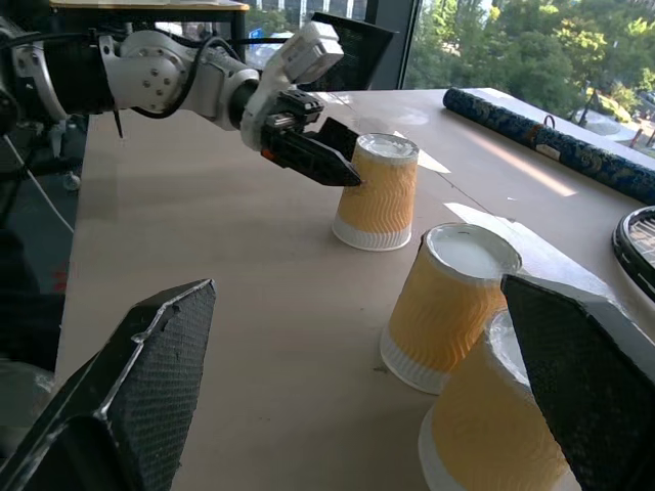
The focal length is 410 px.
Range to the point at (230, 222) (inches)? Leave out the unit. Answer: 14.5
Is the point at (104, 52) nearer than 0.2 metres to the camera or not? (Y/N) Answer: N
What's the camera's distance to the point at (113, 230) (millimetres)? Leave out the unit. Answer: 347
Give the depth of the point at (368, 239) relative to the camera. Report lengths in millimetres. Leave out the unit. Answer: 349
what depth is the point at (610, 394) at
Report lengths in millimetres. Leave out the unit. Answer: 65
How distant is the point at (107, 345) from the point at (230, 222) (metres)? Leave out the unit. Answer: 0.308
